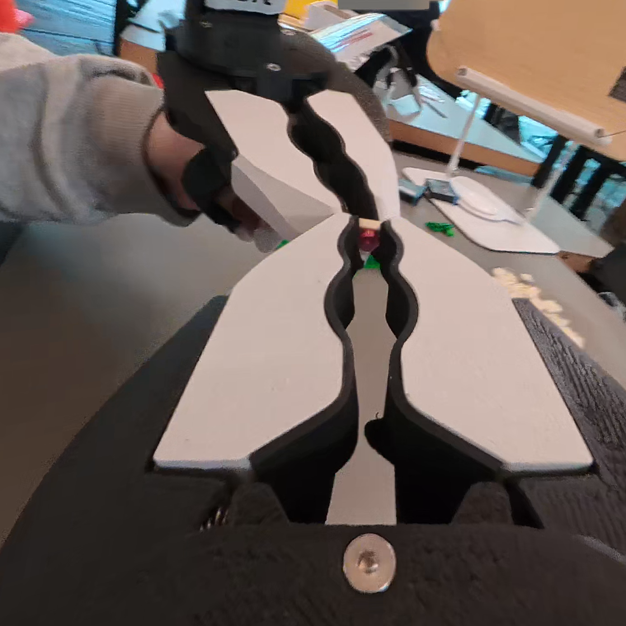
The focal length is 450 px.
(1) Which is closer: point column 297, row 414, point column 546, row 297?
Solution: point column 297, row 414
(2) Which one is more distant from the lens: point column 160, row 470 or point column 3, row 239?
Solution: point column 3, row 239
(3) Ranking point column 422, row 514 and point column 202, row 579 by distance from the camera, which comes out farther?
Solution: point column 422, row 514
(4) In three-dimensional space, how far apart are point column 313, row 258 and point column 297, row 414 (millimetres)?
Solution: 44 millimetres
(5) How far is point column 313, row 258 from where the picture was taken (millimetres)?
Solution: 107 millimetres
